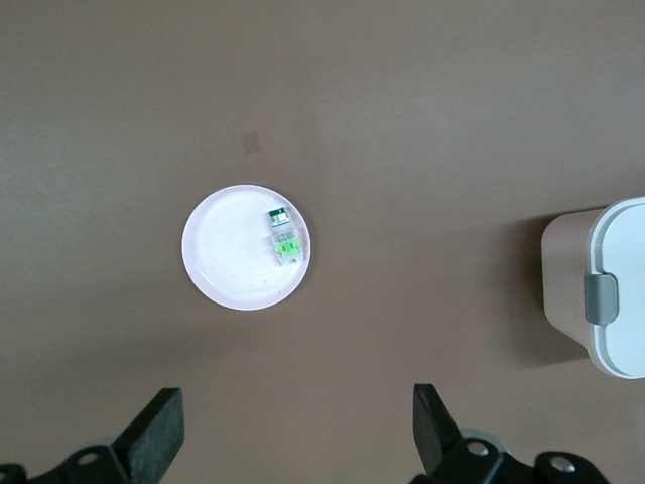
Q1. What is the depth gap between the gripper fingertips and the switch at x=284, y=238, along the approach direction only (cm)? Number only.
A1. 40.2

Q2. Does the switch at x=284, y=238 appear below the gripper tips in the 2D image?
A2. nope

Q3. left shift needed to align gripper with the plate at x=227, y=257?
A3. yep

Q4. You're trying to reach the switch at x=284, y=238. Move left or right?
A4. left

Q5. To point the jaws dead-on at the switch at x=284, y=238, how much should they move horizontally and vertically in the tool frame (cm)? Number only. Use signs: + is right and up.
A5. [-4.9, 3.8]

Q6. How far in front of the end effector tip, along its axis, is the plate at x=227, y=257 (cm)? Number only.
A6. 41.7

